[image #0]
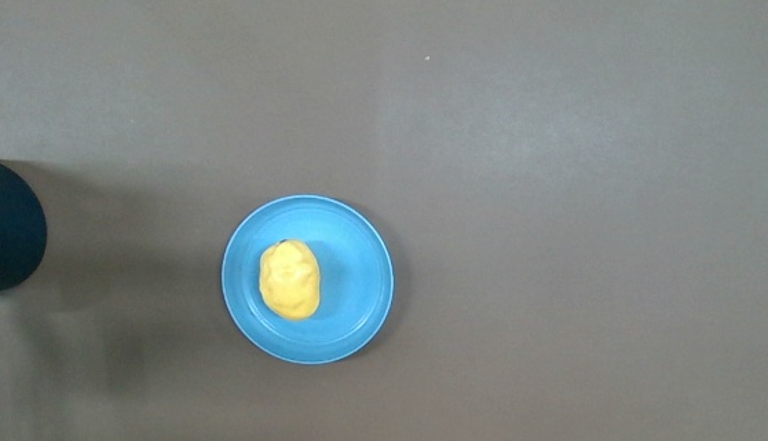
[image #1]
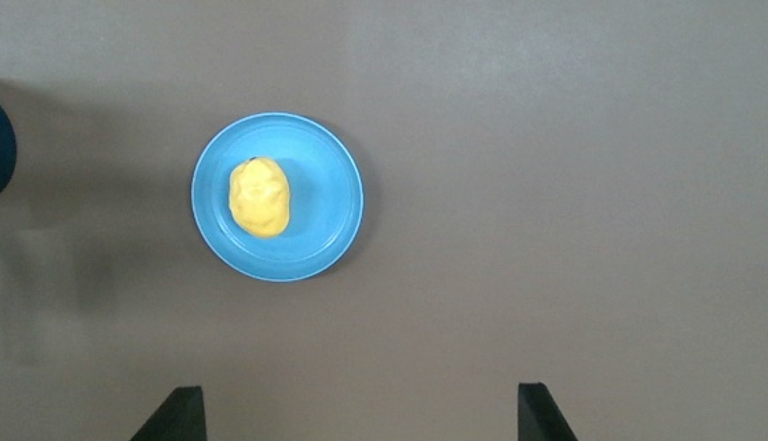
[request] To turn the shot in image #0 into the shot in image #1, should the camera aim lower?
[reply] yes
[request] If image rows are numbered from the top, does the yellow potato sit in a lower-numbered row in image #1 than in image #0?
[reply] yes
